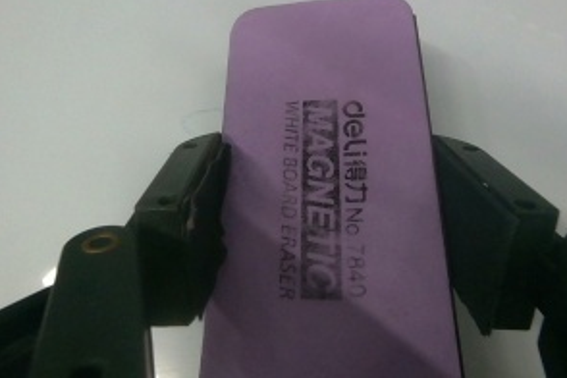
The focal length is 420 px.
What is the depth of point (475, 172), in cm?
7.6
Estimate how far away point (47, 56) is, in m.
0.167
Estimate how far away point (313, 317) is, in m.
0.077
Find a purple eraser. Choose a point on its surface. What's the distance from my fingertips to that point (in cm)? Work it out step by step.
Where the fingertips would meet: at (316, 170), depth ≈ 11.2 cm
Purple eraser: at (330, 305), depth ≈ 7.7 cm
Ahead = object depth − fingertip depth = 7.7 − 11.2 = -3.5 cm
Right of the fingertips ≈ 0.0 cm
Down from the fingertips ≈ 2.3 cm
Total distance = √(ahead² + right² + down²) = √((-3.5)² + 0.0² + 2.3²) = 4.2 cm
